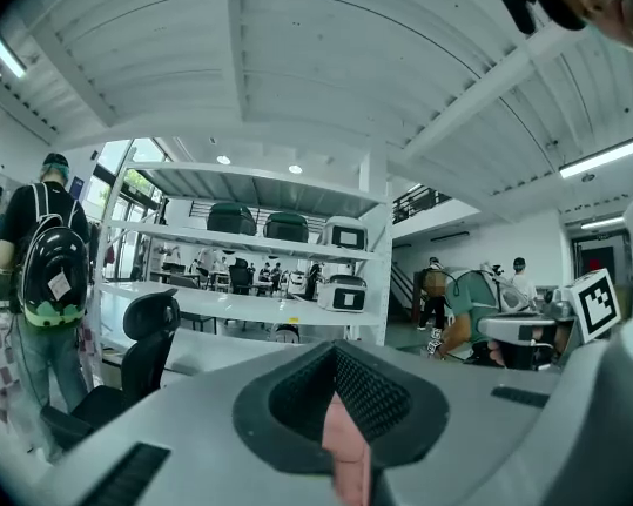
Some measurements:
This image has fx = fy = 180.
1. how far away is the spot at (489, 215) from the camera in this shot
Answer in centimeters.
251.0 cm from the camera.
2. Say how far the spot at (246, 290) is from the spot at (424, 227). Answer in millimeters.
Estimated: 4094 mm.
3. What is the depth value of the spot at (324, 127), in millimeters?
Looks like 1716 mm.
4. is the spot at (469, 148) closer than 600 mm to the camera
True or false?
false
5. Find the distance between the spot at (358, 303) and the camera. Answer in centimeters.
Depth: 121.9 cm.
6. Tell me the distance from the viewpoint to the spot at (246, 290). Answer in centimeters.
Somewhere near 290.1 cm.
